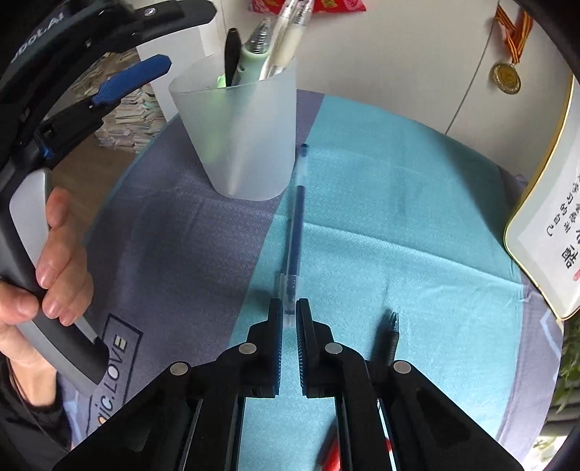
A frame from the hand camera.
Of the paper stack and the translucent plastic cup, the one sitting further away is the paper stack.
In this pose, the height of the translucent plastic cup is 9.1 centimeters.
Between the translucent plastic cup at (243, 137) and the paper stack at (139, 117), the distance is 92.9 centimeters.
